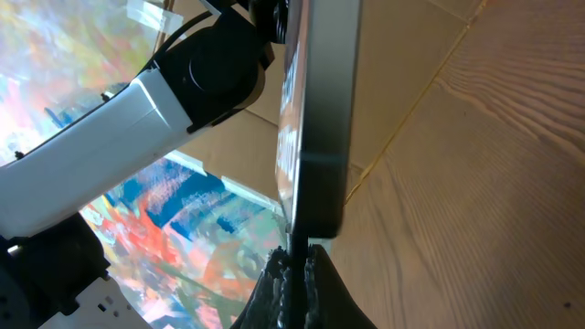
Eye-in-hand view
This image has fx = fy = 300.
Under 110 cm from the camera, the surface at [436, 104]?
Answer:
Yes
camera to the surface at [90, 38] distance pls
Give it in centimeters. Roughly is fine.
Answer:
Roughly 73 cm.
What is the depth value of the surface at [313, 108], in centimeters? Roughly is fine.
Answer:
Around 5 cm.
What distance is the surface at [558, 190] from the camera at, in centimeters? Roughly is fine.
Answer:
The depth is 25 cm.
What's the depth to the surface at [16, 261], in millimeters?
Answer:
That's 233 mm.
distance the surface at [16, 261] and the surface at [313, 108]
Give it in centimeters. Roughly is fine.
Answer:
My estimate is 30 cm.
